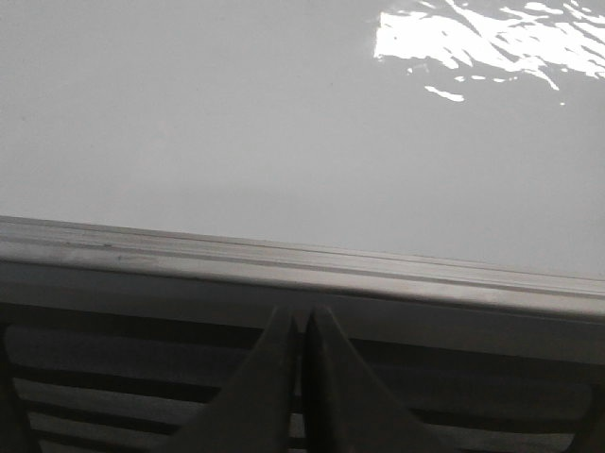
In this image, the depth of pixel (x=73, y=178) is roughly 21.9 centimetres.
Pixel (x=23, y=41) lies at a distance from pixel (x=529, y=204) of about 25.0 centimetres.
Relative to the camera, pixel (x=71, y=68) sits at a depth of 22.4 centimetres.
